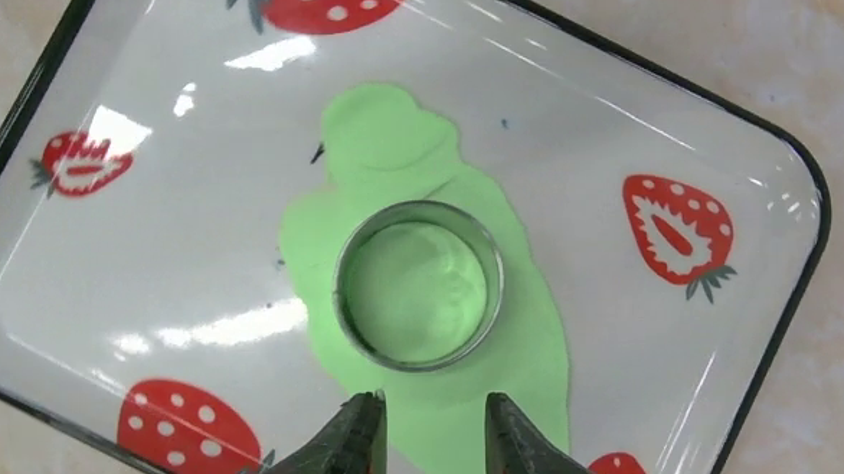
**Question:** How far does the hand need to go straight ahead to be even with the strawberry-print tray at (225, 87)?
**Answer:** 19.4 centimeters

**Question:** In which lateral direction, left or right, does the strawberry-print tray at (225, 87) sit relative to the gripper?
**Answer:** left

